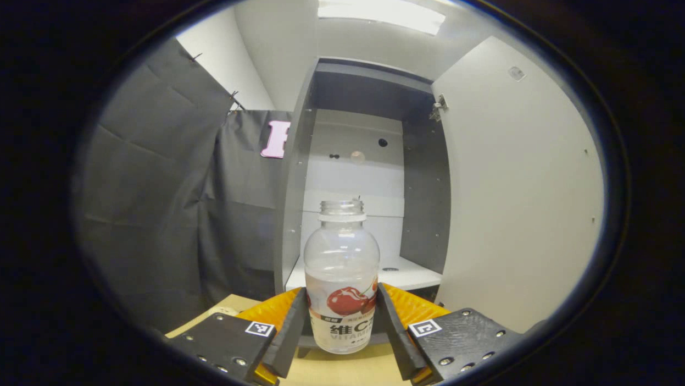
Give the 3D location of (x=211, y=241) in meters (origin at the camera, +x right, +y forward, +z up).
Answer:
(-0.700, 0.719, -0.290)

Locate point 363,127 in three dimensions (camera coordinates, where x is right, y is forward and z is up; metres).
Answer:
(0.061, 0.479, 0.216)

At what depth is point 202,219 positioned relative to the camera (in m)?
0.716

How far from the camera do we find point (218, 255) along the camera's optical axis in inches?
28.31

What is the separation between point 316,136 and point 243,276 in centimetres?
88.4

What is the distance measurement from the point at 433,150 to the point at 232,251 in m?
0.996

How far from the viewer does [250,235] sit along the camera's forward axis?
796 millimetres

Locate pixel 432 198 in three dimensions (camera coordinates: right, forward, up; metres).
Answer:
(0.197, 0.349, -0.014)

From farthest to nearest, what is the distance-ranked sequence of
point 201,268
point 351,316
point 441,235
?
1. point 201,268
2. point 441,235
3. point 351,316

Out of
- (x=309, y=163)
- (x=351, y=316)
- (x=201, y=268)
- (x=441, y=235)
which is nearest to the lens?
(x=351, y=316)

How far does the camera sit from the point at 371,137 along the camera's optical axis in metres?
0.483

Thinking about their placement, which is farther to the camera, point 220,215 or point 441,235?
point 220,215

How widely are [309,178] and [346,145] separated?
0.144 m

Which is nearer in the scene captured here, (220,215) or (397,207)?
(397,207)

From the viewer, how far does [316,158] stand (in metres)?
0.440

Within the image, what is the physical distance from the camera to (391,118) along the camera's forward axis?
0.517 metres

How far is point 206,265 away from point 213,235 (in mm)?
221

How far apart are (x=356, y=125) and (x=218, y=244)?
0.912m

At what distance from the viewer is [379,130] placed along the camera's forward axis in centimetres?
49.5

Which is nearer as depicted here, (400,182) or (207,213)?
(400,182)

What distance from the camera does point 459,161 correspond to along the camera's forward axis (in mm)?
266

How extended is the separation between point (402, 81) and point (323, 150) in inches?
11.99

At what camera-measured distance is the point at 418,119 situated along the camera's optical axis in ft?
1.354
